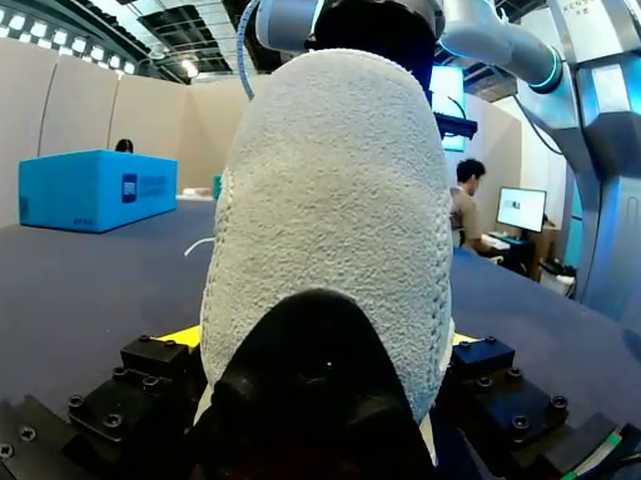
Given the spot at (93, 208) and the spot at (154, 139), return the one closer to the camera.
a) the spot at (93, 208)
b) the spot at (154, 139)
a
Work out whether the spot at (496, 158) or the spot at (224, 224) is the more distant one.
a) the spot at (496, 158)
b) the spot at (224, 224)
a
Using depth, how far is the spot at (218, 66) from the spot at (490, 49)?
a) 5742 mm
b) 3064 mm
c) 1635 mm
a
Let me know whether the spot at (490, 49) is farther from the camera than 200 mm.
a) No
b) Yes
b
which one closer to camera, the spot at (506, 295) or the spot at (218, 66)?
a) the spot at (506, 295)
b) the spot at (218, 66)
a
Distance from the spot at (224, 224) to the spot at (506, 295)?
a) 287 mm
b) 199 mm
a
Please give distance of the spot at (496, 158) from the spot at (154, 139).
a) 1970 mm
b) 3432 mm
b
